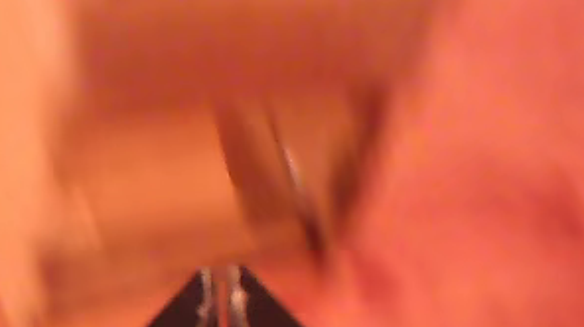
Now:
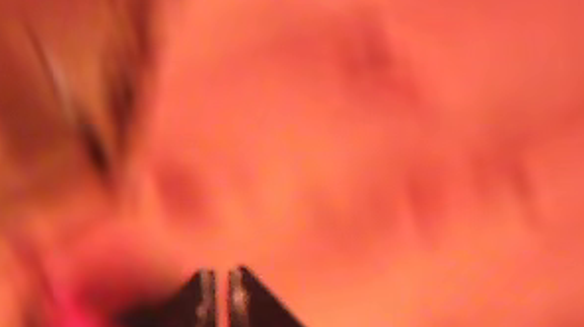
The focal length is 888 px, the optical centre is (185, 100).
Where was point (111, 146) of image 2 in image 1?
[329, 230]
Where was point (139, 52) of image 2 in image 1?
[366, 147]
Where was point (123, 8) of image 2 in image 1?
[362, 104]
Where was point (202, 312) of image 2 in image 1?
on the gripper
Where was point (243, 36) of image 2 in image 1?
[444, 177]
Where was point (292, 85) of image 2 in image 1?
[485, 223]
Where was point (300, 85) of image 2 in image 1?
[492, 224]
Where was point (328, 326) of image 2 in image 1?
out of view
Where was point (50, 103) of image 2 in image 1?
[282, 187]
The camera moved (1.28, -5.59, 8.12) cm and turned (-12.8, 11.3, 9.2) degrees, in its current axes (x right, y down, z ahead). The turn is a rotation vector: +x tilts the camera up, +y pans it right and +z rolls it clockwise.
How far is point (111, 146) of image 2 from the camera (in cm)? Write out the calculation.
In image 1: (329, 230)
Lens distortion: small
Corrected for the turn = (329, 230) rotated by (12.8, -11.3, -9.2) degrees = (155, 20)
Shift in y = 20 - 146 = -126 px
Pixels from centre = 20 - 100 = -80 px
Depth = (focal length * move down - pixels from centre * move ahead) / shift = (888 * (-5.59) - (-80) * 8.12) / (-126) = (-4963.92 - (-649.6)) / (-126) = -4314.32 / (-126) = 34.2 cm
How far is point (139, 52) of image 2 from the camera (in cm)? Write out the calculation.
In image 1: (366, 147)
Lens distortion: small
Corrected for the turn = (366, 147) rotated by (12.8, -11.3, -9.2) degrees = (179, -67)
Shift in y = -67 - 52 = -119 px
Pixels from centre = -67 - 100 = -167 px
Depth = (focal length * move down - pixels from centre * move ahead) / shift = (888 * (-5.59) - (-167) * 8.12) / (-119) = (-4963.92 - (-1356.04)) / (-119) = -3607.88 / (-119) = 30.3 cm
